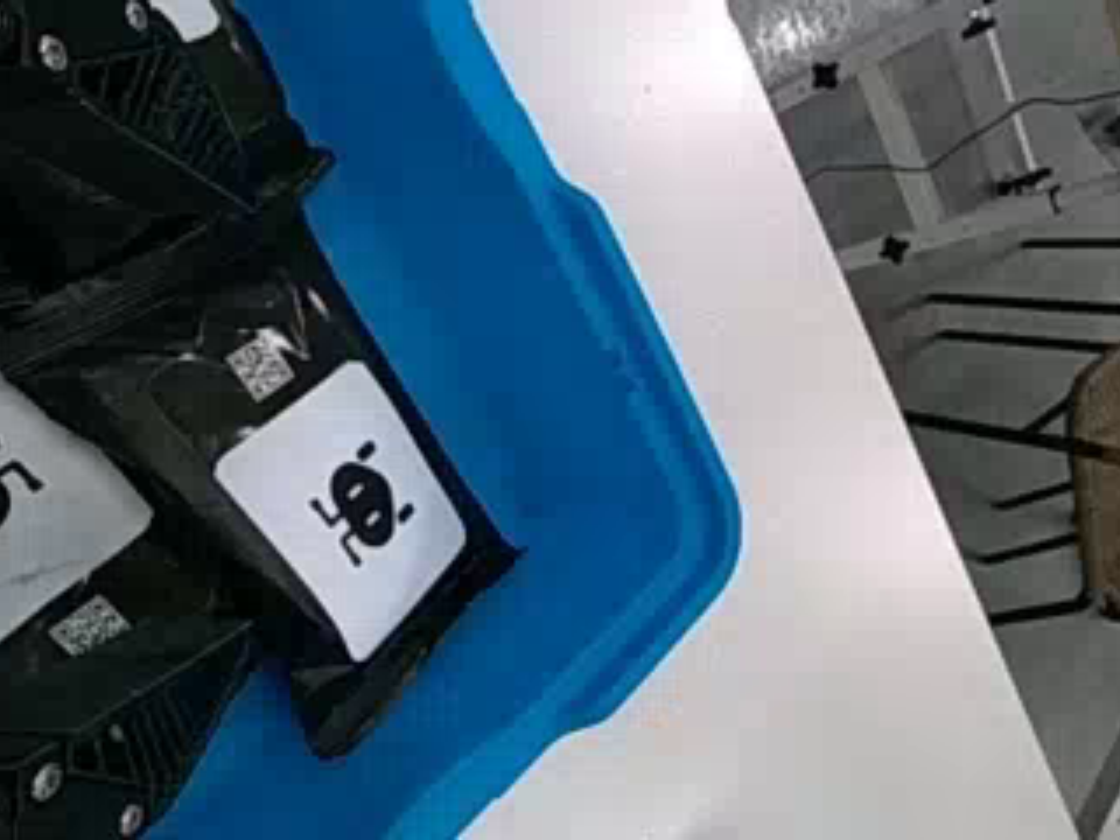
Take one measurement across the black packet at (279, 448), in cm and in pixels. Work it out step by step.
True size ≈ 13.0 cm
Endpoints: (131, 267), (437, 640)
Apparent size = √((437 - 131)² + (640 - 267)²) = 482 px
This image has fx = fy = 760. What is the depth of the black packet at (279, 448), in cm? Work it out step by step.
Depth = focal length · true size / apparent size = 760 · 13.0 / 482 = 20.5 cm
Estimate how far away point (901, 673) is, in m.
0.391
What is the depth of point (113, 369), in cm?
17.6
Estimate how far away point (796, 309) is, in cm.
36.2
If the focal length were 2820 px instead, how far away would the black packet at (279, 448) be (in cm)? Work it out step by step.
Depth = focal length · true size / apparent size = 2820 · 13.0 / 482 = 76.1 cm
